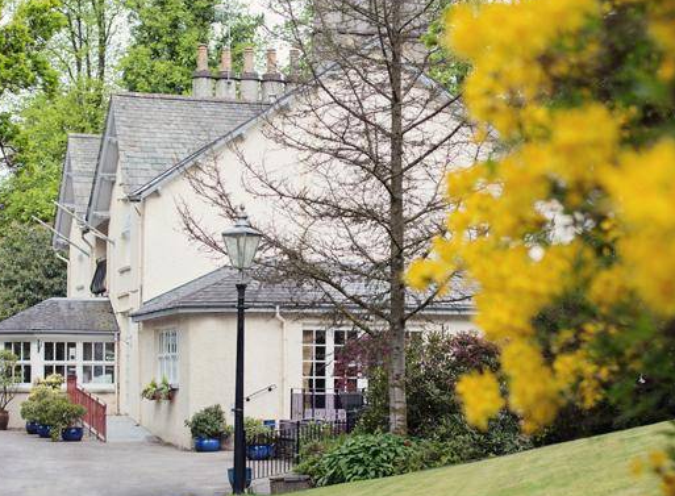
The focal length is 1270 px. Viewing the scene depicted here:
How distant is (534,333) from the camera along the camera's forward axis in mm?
4243

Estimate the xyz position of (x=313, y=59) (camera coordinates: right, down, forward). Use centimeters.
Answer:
(-38, -301, 2029)

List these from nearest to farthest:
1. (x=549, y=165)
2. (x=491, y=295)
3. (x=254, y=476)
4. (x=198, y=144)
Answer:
(x=549, y=165) → (x=491, y=295) → (x=254, y=476) → (x=198, y=144)

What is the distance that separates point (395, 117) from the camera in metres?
20.1

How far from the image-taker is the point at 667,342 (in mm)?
4046

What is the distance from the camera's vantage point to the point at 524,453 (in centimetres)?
1691

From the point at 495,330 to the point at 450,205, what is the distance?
15221 mm

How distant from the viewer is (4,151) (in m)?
24.8

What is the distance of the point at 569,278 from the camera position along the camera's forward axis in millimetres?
4004

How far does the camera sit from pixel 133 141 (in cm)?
3745

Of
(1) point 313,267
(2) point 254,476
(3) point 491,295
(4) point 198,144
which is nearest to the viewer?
(3) point 491,295

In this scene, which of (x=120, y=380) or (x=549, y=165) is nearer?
(x=549, y=165)

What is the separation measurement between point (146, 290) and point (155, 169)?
12.0 feet

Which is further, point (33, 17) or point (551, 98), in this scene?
point (33, 17)

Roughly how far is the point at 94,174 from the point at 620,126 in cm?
4147

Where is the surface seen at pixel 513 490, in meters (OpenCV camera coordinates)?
(1.86, 2.56, 13.48)

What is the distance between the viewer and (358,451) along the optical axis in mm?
19980

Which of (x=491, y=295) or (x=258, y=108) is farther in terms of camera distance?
(x=258, y=108)

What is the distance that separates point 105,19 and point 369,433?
125ft

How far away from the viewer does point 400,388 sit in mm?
20574

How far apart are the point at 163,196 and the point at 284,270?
16377 mm

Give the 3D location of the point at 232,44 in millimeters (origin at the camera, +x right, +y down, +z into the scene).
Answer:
(-4731, -9167, 56874)

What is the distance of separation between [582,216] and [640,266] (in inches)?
47.6
